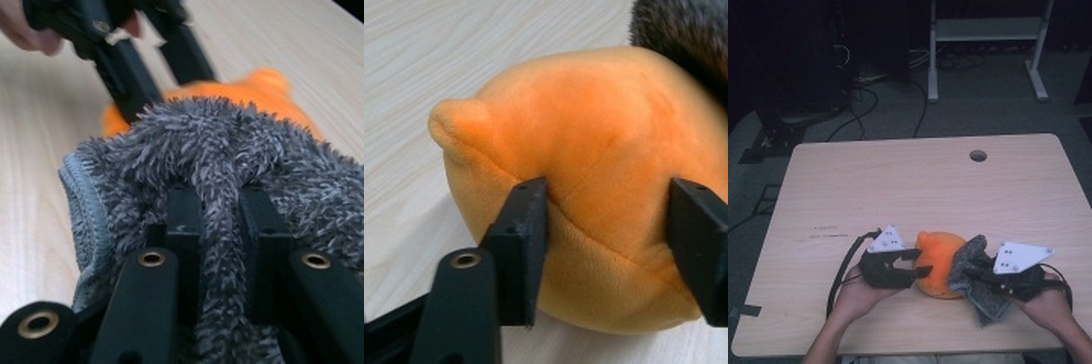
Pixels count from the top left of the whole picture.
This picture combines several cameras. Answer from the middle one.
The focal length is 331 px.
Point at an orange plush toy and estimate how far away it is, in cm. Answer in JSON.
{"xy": [600, 173], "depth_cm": 9.2}
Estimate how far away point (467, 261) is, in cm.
6.8
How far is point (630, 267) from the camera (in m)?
0.094
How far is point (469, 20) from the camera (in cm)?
32.0
